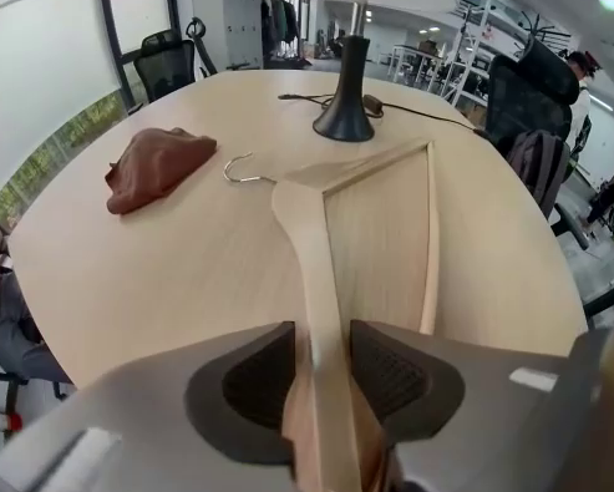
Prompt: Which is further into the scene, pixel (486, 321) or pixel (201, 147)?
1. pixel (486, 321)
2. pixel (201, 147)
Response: 2

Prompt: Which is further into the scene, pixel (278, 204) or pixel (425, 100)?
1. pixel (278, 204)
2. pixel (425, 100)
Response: 2

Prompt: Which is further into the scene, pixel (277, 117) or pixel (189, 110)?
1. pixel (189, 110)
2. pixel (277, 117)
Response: 1

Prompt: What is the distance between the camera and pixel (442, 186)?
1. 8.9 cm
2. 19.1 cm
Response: 2

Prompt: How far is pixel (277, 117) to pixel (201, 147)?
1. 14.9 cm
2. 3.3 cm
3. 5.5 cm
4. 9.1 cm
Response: 1

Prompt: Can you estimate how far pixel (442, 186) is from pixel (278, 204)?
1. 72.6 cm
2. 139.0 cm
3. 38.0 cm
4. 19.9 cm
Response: 4

